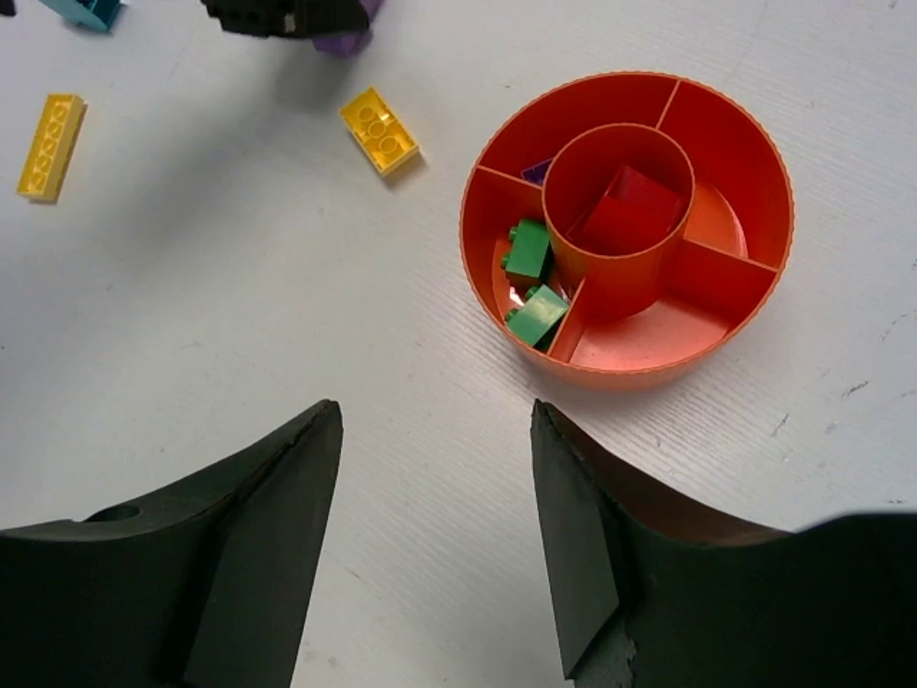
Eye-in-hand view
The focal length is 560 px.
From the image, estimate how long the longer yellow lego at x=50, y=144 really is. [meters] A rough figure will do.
~0.10 meters
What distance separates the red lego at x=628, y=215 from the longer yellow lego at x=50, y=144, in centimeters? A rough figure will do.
~50 centimeters
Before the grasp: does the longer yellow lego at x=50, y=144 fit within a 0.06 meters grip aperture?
yes
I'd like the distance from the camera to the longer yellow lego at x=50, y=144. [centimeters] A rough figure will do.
~48 centimeters
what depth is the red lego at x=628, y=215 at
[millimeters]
~242 millimeters
